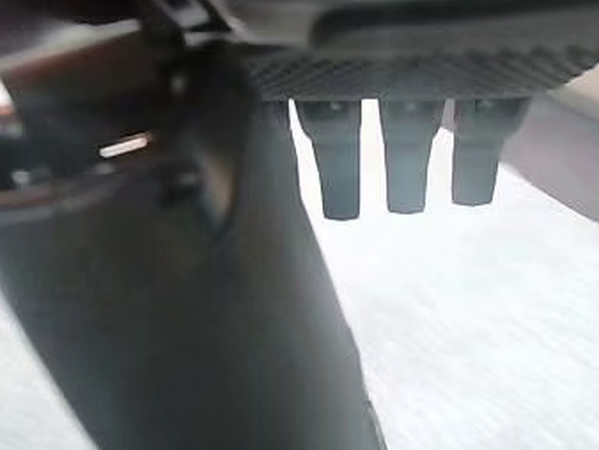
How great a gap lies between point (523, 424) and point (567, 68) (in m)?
0.463

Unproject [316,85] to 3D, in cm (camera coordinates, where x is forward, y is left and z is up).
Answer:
(6.9, -0.2, 1.8)

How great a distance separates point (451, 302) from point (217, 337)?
1.790 feet

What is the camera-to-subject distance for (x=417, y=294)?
0.588 metres

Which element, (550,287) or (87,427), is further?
(550,287)

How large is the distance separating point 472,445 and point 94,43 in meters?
0.477

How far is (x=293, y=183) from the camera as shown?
66 millimetres

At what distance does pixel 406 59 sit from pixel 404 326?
0.521m

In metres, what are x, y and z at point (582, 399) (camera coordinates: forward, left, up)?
(0.457, -0.256, -0.159)

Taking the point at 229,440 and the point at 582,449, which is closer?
the point at 229,440

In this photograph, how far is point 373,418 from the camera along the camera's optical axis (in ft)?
0.267

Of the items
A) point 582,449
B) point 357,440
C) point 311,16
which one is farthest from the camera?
point 582,449

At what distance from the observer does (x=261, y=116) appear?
0.062 meters

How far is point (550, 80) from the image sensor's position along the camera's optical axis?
0.233ft

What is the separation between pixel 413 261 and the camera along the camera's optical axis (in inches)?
24.77

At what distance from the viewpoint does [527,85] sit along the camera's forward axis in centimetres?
7.3

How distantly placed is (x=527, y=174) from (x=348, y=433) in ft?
2.354

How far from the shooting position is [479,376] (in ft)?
1.627

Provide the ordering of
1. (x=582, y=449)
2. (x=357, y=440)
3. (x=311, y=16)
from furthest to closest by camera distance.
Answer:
(x=582, y=449) > (x=357, y=440) > (x=311, y=16)

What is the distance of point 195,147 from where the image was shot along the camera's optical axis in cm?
5.4

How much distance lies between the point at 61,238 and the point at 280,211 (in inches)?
0.87

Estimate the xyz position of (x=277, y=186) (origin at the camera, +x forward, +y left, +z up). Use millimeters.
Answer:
(62, 2, 4)

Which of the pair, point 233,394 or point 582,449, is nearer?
point 233,394
